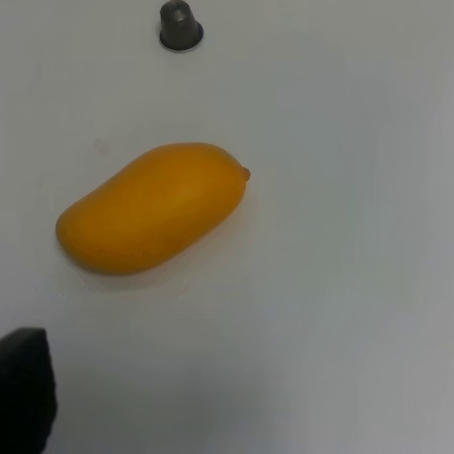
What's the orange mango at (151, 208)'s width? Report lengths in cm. 6.3
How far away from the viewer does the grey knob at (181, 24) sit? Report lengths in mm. 442
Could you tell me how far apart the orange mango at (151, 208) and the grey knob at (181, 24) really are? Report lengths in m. 0.178
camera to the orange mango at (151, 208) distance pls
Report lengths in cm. 33.9
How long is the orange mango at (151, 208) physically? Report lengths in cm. 11.7
